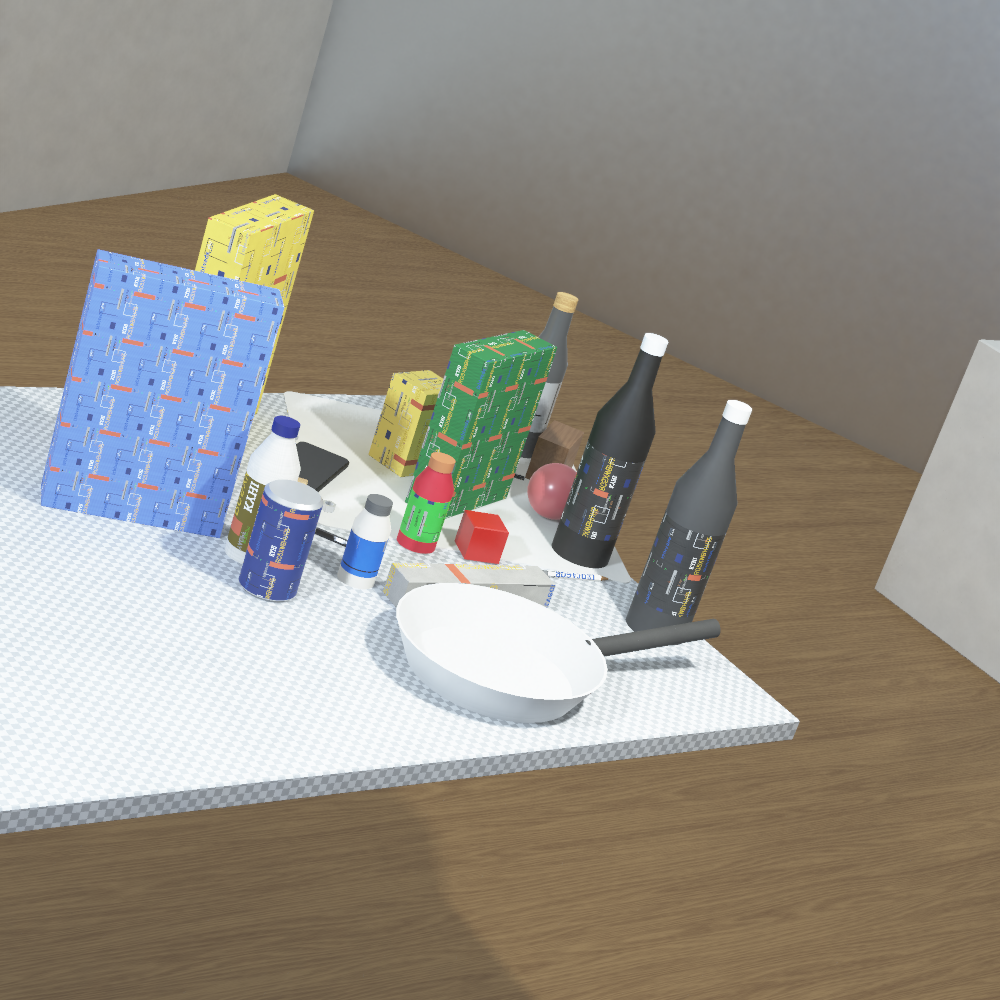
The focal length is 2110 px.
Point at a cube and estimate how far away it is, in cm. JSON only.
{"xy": [481, 537], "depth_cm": 254.3}
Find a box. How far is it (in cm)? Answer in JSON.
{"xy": [486, 414], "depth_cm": 260.2}
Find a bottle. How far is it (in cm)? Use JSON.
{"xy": [691, 531], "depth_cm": 245.1}
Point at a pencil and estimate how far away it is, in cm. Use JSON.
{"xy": [575, 576], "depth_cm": 259.5}
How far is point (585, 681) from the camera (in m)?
2.313
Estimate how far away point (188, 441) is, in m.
2.345
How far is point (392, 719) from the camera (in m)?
2.154
